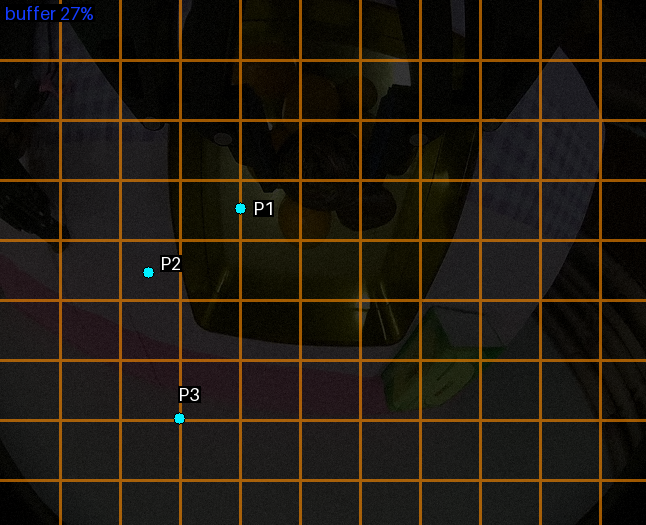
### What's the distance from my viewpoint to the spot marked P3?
11.4 inches

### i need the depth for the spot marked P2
8.4 inches

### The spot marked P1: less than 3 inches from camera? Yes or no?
no

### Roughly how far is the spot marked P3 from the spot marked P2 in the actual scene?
10.7 inches

